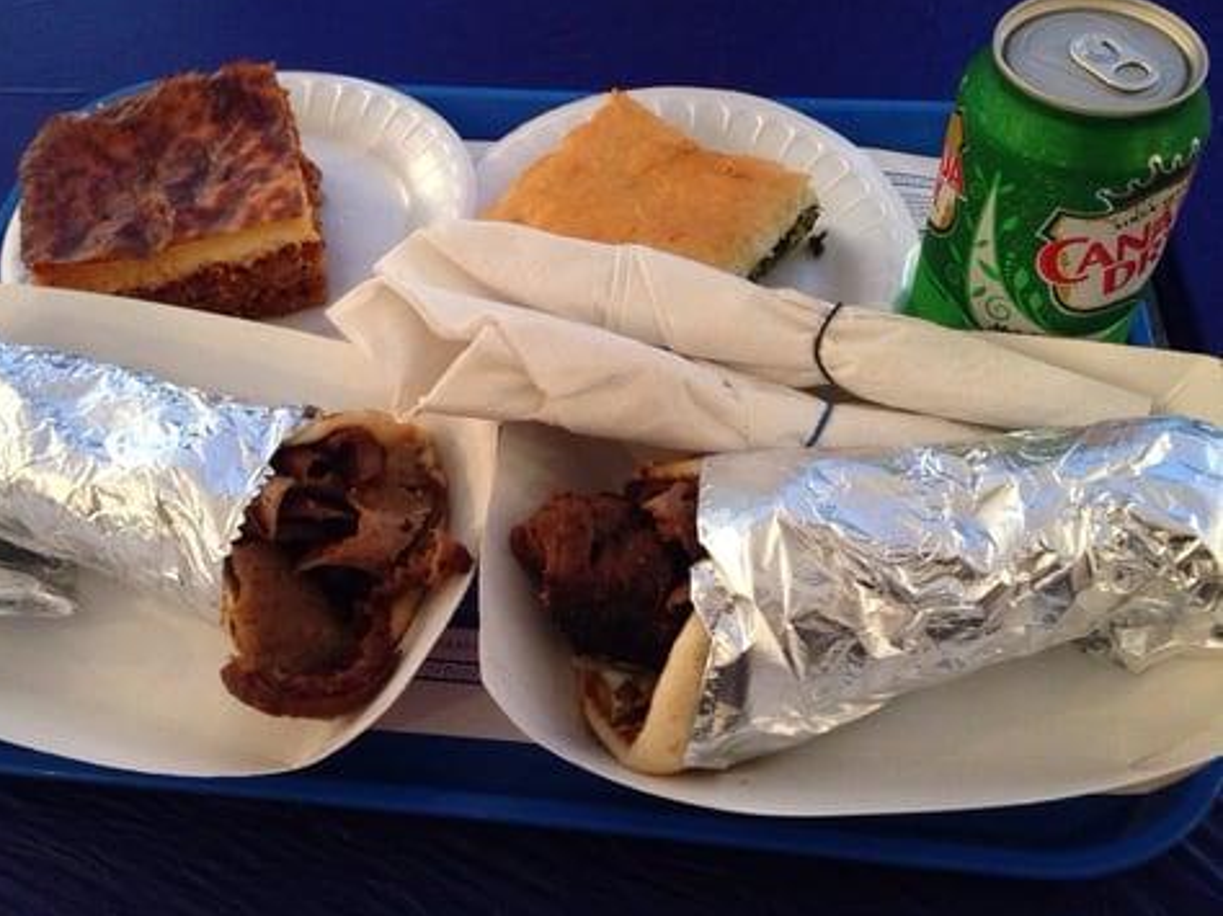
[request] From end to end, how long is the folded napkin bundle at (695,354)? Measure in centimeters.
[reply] approx. 23.7 centimeters
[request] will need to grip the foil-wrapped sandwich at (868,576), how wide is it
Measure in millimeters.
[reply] approx. 62 millimeters
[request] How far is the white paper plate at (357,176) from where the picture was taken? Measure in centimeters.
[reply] approx. 69.3 centimeters
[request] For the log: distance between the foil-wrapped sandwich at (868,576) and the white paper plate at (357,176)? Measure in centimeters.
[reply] approx. 27.3 centimeters
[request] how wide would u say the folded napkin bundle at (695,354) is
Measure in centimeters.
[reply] approx. 4.9 centimeters
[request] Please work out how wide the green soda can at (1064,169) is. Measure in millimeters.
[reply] approx. 64 millimeters
